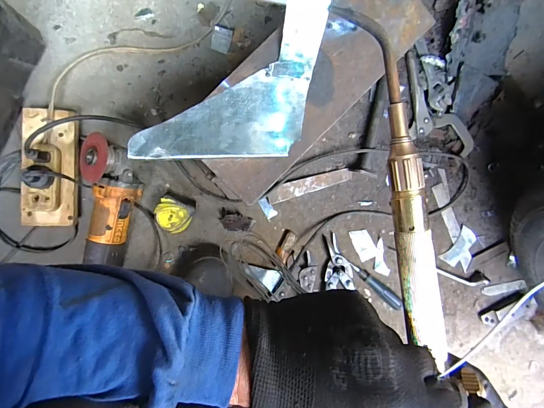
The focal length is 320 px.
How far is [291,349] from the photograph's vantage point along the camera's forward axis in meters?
0.200

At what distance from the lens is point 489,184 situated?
0.686 m

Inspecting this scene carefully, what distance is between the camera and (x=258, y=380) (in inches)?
7.75

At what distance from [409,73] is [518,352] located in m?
0.713

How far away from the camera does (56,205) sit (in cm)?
55.9

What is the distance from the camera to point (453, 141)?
0.657 metres

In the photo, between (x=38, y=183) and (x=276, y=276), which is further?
(x=276, y=276)

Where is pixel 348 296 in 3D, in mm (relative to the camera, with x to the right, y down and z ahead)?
(55, 66, 223)

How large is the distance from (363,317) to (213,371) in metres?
0.100

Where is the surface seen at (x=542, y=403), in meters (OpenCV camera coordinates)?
(0.690, 0.509, 0.784)

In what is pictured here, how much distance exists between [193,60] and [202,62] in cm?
1.7

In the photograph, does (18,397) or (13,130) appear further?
(13,130)

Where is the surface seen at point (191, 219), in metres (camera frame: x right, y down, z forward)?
(-0.148, 0.029, 0.592)

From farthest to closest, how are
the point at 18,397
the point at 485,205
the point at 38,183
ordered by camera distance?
the point at 485,205 → the point at 38,183 → the point at 18,397

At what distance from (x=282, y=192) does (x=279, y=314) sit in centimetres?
41.2

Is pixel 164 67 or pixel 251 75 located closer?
pixel 251 75

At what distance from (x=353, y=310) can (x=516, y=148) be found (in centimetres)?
70.3

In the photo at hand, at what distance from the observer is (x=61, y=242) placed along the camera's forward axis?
23.56 inches

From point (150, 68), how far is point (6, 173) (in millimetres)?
319

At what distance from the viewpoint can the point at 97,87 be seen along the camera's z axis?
1.917 ft

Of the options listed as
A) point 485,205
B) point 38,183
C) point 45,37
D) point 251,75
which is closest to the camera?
point 251,75

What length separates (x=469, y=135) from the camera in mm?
645

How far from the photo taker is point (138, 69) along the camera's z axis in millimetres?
591
